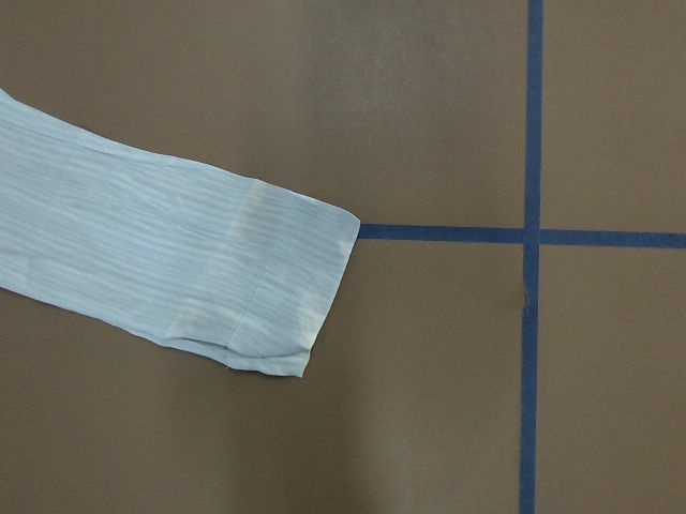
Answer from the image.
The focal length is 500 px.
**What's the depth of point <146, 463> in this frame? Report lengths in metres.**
0.326 m

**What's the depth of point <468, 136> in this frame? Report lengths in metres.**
0.326 m

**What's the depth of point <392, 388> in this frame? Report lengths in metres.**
0.320 m

